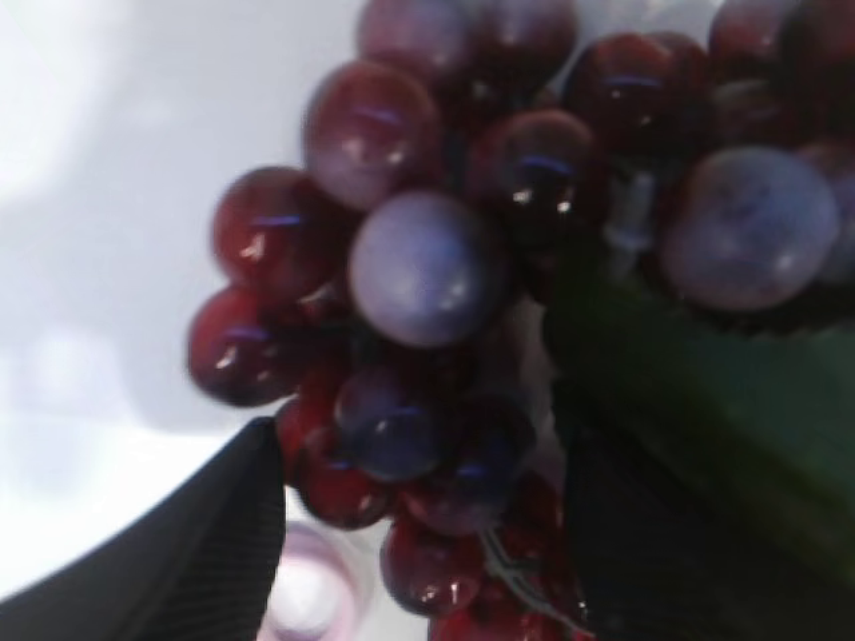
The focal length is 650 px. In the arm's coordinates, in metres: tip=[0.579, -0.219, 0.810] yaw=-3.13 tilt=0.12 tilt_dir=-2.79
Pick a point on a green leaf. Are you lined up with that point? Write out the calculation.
Green leaf: pixel (750, 417)
Spot straight below the gripper: (423, 433)
Error right in the picture ~ 0.033 m
Error up in the picture ~ 0.027 m
Picture right, in the arm's axes = (cos(yaw), sin(yaw)) = (cos(-3.13), sin(-3.13)) = (-1.000, -0.012)
Picture up, in the arm's axes = (-sin(yaw), cos(yaw)) = (0.012, -1.000)
Move = error right * picture right + error up * picture up = 0.033 * (-1.000, -0.012) + 0.027 * (0.012, -1.000) = (-0.033, -0.027) m
Goal = tip + move = (0.579, -0.219) + (-0.033, -0.027) = (0.546, -0.246) m
Distance to move = sqrt((-0.033)**2 + (-0.027)**2) = 0.043 m
Lined up (within 0.02 m)? 0.043 >= 0.02, so no
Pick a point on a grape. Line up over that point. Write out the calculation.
Grape: pixel (752, 234)
Spot straight below the gripper: (423, 433)
Error right in the picture ~ 0.030 m
Error up in the picture ~ 0.050 m
Picture right, in the arm's axes = (cos(yaw), sin(yaw)) = (cos(-3.13), sin(-3.13)) = (-1.000, -0.012)
Picture up, in the arm's axes = (-sin(yaw), cos(yaw)) = (0.012, -1.000)
Move = error right * picture right + error up * picture up = 0.030 * (-1.000, -0.012) + 0.050 * (0.012, -1.000) = (-0.029, -0.050) m
Goal = tip + move = (0.579, -0.219) + (-0.029, -0.050) = (0.550, -0.269) m
Distance to move = sqrt((-0.029)**2 + (-0.050)**2) = 0.058 m
Already lined up (within 0.02 m)? 0.058 >= 0.02, so no
